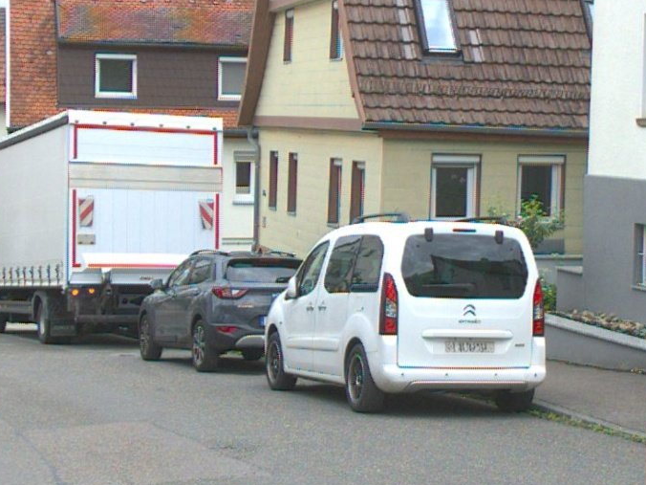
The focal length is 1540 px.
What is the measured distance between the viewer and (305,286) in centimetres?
1662

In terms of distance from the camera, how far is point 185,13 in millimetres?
47201

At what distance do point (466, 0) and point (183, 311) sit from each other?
340 inches

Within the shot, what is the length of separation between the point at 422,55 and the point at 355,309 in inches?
452

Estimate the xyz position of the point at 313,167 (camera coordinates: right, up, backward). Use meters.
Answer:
(-0.16, 1.35, -29.51)

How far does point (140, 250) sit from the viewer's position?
24758 mm

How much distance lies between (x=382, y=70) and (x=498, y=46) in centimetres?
222

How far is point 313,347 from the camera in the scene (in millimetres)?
15897

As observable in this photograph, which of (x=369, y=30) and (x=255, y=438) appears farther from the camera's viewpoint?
(x=369, y=30)

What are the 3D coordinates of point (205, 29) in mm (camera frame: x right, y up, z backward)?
(-3501, 6082, -46337)

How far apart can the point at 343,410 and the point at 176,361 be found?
8.48 m

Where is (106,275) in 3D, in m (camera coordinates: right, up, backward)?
(-3.40, -0.51, -24.50)

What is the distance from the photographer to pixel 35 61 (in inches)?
1787

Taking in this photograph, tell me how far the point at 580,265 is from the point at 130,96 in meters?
22.7

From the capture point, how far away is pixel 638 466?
37.0ft

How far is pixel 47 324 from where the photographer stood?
26802 mm

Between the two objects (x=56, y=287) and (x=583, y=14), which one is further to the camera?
(x=583, y=14)

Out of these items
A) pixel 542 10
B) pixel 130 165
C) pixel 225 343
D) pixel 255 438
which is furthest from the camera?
pixel 542 10

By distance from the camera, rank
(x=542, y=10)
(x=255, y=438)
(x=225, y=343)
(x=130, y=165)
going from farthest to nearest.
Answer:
1. (x=542, y=10)
2. (x=130, y=165)
3. (x=225, y=343)
4. (x=255, y=438)

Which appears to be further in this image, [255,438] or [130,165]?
[130,165]

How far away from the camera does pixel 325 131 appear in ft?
94.0

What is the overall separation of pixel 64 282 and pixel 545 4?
30.9ft

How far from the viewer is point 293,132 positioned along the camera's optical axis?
102 feet
